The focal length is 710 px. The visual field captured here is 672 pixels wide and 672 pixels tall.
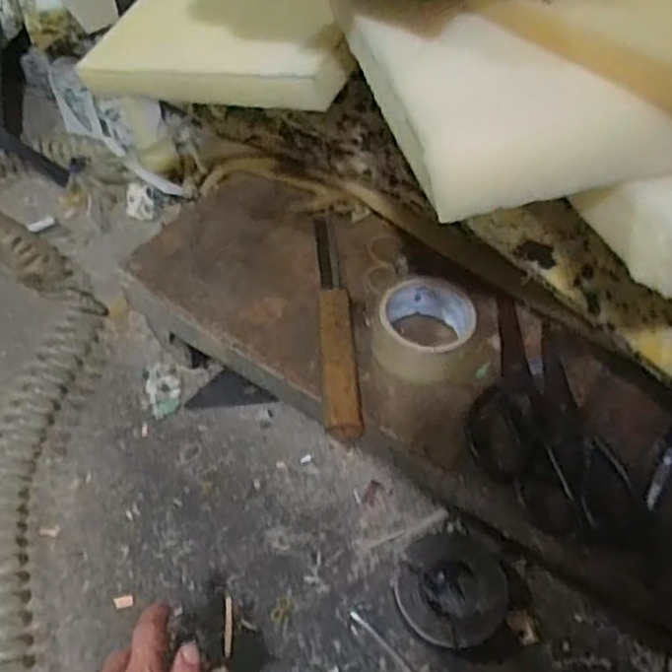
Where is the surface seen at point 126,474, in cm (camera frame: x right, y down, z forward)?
(-23.5, 15.5, 79.5)

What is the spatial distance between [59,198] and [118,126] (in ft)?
0.57

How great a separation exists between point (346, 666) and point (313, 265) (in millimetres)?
399

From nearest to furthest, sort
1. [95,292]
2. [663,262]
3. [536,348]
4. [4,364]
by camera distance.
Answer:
1. [663,262]
2. [536,348]
3. [4,364]
4. [95,292]

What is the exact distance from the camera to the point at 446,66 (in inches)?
15.07

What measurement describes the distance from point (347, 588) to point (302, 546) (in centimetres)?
6.3

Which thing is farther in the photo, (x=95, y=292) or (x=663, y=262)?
(x=95, y=292)

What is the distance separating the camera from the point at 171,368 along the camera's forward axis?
88.0 cm

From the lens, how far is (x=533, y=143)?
1.193 feet

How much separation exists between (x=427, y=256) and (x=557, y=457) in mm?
259

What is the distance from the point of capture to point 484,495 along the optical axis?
601mm

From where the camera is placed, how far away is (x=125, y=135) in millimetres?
1158

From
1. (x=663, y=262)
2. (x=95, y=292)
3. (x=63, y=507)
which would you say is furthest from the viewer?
(x=95, y=292)

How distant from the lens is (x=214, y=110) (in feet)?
2.59

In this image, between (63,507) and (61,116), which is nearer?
(63,507)

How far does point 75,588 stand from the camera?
2.354 feet

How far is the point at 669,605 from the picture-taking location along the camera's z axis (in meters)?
0.55

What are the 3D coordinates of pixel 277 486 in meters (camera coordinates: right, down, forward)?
(-0.065, 0.167, 0.788)

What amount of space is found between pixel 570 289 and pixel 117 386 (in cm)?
55.3

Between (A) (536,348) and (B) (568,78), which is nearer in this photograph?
(B) (568,78)

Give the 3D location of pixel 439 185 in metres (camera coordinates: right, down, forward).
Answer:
(0.052, -0.075, 0.353)

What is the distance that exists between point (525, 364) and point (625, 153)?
32.3cm

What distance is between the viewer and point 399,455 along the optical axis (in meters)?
0.63
